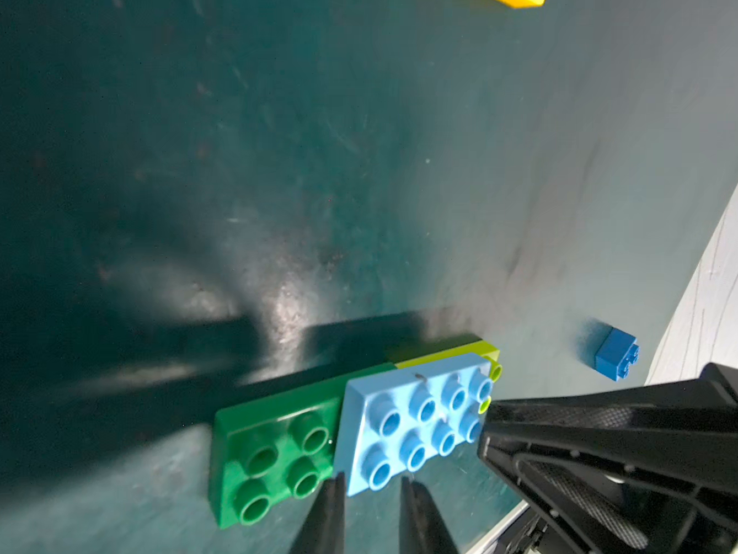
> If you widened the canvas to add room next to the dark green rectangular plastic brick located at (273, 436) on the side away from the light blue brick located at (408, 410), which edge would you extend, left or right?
left
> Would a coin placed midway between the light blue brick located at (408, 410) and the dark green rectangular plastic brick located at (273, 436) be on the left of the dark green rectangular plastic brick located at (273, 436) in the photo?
no
